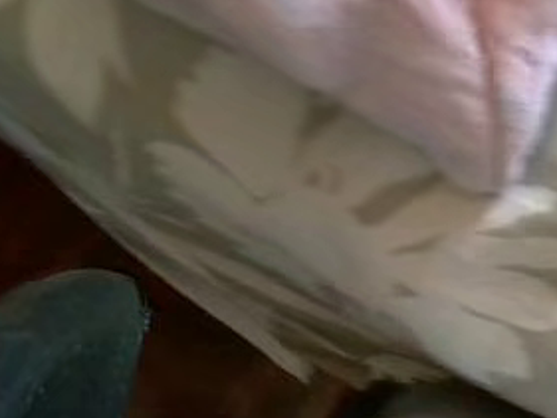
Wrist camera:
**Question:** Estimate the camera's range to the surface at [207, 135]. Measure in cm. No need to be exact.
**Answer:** 20 cm

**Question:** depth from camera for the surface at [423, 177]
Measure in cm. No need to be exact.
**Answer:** 17 cm

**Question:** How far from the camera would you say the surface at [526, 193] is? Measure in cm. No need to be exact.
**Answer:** 16 cm

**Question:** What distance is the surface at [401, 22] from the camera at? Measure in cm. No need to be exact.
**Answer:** 13 cm

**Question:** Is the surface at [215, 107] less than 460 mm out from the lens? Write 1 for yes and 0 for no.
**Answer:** 1

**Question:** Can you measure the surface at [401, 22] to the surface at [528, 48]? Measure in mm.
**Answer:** 25 mm

